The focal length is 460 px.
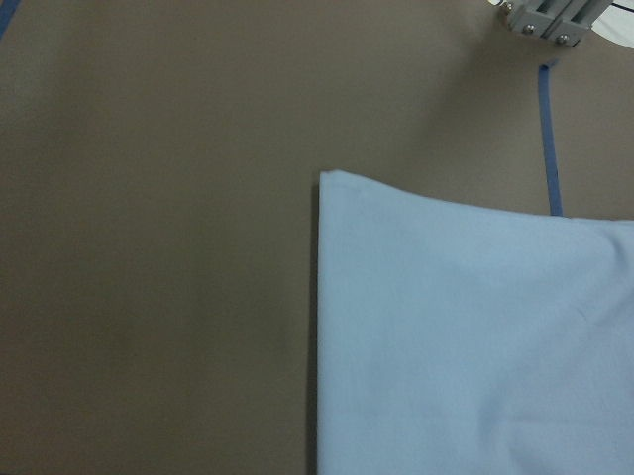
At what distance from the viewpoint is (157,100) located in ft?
0.988

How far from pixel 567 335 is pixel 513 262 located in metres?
0.057

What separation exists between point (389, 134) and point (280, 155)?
0.272 feet

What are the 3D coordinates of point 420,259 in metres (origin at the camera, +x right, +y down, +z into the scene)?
(0.067, 0.013, 0.298)

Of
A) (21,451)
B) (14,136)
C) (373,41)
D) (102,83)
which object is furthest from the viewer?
(373,41)

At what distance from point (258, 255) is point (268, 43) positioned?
0.167 m

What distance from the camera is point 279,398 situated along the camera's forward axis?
249 millimetres

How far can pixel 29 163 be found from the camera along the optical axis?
0.879 ft

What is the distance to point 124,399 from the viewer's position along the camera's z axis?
233 millimetres

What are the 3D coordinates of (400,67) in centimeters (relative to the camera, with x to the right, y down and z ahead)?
(6.4, -13.4, 35.7)

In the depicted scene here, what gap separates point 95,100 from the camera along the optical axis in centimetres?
29.2

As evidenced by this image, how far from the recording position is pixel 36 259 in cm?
24.9

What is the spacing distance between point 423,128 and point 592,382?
20.4cm

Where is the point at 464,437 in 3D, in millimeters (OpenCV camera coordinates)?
(83, 112, 260)

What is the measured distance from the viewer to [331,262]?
284 millimetres

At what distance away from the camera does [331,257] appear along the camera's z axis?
0.936ft

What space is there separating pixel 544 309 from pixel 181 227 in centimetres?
23.8

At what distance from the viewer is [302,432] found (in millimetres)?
245

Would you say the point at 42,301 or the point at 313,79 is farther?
the point at 313,79

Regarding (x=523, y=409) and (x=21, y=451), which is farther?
(x=523, y=409)

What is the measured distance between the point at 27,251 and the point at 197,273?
0.091 m

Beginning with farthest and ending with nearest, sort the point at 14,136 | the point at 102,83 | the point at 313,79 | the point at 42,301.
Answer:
the point at 313,79 → the point at 102,83 → the point at 14,136 → the point at 42,301

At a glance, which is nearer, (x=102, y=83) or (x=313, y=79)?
(x=102, y=83)
